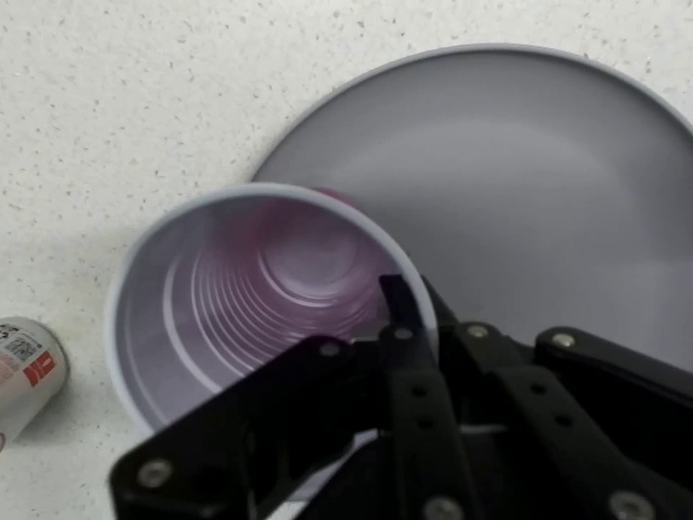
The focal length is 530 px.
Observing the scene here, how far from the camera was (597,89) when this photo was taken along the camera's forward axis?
0.245 m

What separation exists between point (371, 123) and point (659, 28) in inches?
5.27

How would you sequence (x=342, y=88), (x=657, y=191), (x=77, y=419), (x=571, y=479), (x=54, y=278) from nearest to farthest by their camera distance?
1. (x=571, y=479)
2. (x=342, y=88)
3. (x=657, y=191)
4. (x=54, y=278)
5. (x=77, y=419)

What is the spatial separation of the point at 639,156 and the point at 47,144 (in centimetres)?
29.5

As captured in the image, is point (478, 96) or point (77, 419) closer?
point (478, 96)

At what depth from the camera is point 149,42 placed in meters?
0.250

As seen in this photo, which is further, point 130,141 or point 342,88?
point 130,141

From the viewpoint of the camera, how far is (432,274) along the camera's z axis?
0.282m

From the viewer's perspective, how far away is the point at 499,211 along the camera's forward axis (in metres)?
0.270

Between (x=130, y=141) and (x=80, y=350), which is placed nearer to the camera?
(x=130, y=141)

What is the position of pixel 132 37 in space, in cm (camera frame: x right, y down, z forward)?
(-10.4, -10.8, 24.9)

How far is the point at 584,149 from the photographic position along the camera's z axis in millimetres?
259

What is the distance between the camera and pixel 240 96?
0.845ft

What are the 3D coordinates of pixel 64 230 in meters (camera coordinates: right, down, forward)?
(-0.156, -0.017, 0.283)

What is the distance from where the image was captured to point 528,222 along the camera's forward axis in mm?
272

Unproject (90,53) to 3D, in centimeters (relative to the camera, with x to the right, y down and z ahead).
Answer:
(-12.7, -10.2, 25.2)

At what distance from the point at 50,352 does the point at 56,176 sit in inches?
3.95

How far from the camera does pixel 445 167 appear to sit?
0.263 m

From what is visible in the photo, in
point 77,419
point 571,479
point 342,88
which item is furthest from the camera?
point 77,419

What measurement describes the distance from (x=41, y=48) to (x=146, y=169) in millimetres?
76

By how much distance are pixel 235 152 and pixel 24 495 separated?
280 millimetres

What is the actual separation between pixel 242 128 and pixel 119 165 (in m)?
0.069

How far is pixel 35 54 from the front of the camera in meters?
0.253
